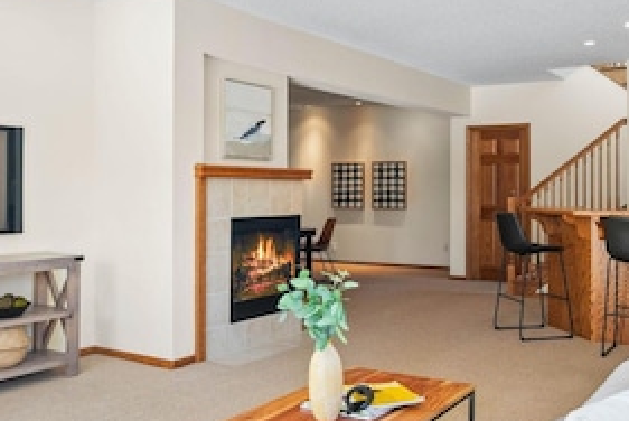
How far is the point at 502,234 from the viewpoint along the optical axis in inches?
243

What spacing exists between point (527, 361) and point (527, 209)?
2496 millimetres

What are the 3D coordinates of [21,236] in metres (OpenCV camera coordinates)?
(-1.88, 0.16, 4.80)

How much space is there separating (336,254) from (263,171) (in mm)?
6203

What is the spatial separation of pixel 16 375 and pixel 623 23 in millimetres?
4938

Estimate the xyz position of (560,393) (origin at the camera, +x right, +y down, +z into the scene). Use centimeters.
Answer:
(140, 104, 425)

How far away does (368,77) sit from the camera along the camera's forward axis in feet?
23.1

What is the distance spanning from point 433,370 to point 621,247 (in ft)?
5.19

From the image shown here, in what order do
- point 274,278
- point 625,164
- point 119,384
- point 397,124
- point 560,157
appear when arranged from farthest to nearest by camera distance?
point 397,124 → point 560,157 → point 625,164 → point 274,278 → point 119,384

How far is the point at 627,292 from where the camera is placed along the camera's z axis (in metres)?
5.63

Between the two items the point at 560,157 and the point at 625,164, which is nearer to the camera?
the point at 625,164

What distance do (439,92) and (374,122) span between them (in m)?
2.58

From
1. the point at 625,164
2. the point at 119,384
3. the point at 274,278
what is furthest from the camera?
the point at 625,164

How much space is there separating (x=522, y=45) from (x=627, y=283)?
7.67 feet

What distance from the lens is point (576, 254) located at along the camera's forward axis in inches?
236

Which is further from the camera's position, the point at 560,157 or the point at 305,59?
the point at 560,157

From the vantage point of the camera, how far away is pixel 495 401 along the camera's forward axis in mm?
4066

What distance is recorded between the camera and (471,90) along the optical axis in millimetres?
9416

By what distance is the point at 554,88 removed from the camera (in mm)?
9101

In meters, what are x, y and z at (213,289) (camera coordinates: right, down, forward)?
(-0.69, 0.55, 5.17)

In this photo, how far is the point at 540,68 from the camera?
25.8 ft

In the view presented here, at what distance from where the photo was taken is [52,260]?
14.8ft
